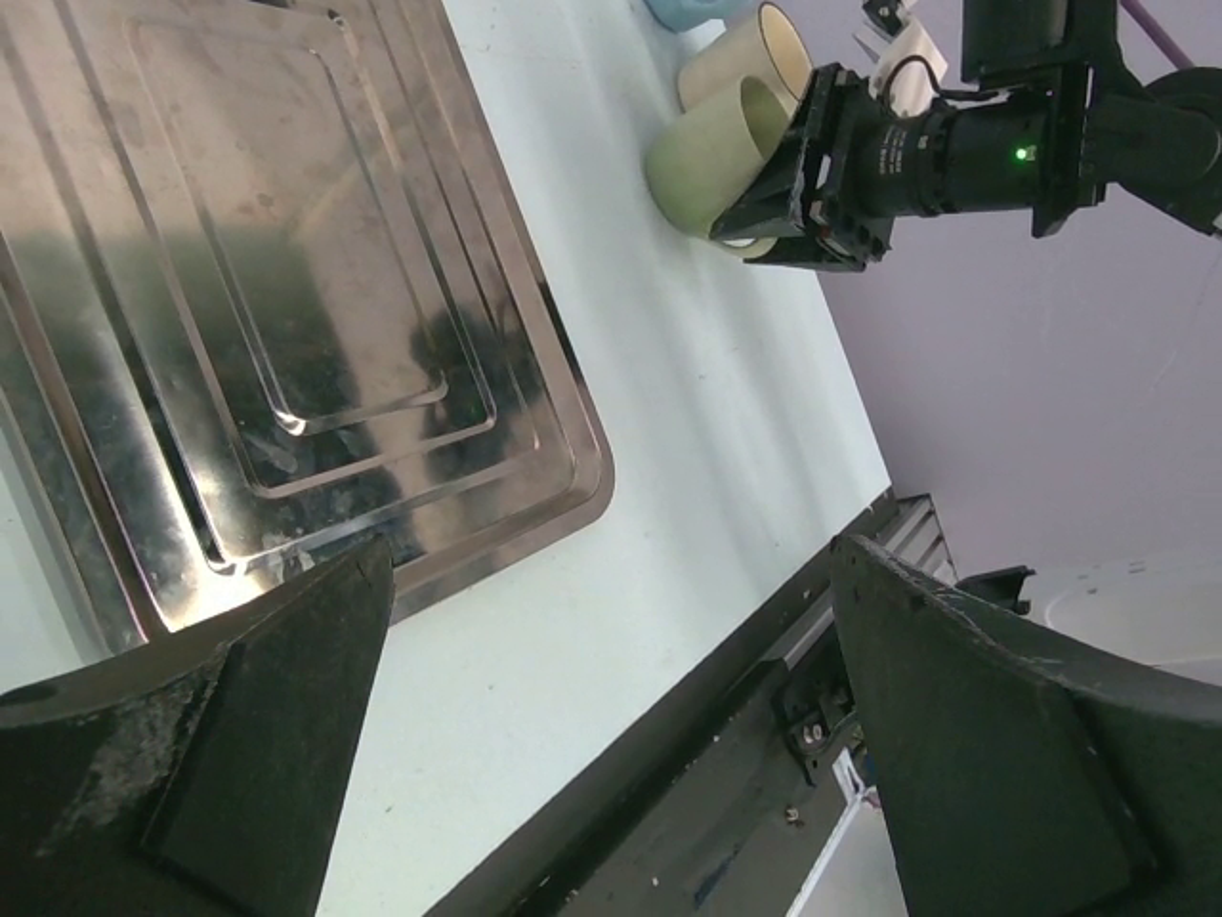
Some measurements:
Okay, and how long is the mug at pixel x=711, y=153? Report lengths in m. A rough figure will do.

0.12 m.

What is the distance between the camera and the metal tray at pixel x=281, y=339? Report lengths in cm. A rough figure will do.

31 cm.

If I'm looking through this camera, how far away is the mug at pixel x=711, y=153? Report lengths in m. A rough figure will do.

0.51 m.

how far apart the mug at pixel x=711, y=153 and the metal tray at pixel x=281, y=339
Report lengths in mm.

327 mm.

